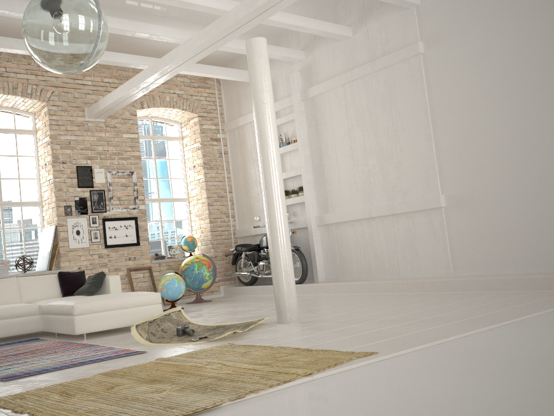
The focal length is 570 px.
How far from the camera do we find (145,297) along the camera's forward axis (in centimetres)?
663

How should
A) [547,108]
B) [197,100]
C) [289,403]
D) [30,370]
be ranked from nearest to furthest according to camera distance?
[289,403] < [30,370] < [547,108] < [197,100]

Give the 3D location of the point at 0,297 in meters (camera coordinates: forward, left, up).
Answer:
(7.12, 3.67, -1.19)

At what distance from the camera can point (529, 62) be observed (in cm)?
760

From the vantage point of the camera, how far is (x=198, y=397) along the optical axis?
3046mm

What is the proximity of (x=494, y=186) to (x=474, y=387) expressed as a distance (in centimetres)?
541

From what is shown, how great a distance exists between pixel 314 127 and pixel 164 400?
302 inches

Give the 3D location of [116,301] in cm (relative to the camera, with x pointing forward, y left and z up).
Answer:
(636, 185, -108)

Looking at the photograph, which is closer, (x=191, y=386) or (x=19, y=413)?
(x=19, y=413)

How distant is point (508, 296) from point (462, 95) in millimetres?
2904

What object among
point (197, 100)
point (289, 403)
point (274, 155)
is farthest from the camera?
point (197, 100)

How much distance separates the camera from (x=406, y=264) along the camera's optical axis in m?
8.93

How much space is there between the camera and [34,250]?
9.53 meters

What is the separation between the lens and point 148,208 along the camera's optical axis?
11230mm

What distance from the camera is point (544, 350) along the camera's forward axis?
379 centimetres

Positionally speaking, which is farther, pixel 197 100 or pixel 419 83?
pixel 197 100

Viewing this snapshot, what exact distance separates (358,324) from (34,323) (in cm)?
394

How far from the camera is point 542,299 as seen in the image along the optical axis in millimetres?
6283

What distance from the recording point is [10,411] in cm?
304

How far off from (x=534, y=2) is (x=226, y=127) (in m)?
6.09

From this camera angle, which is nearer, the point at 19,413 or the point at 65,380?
the point at 19,413

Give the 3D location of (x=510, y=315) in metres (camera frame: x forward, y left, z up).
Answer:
(5.31, -2.01, -0.94)

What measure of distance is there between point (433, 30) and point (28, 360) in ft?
22.8
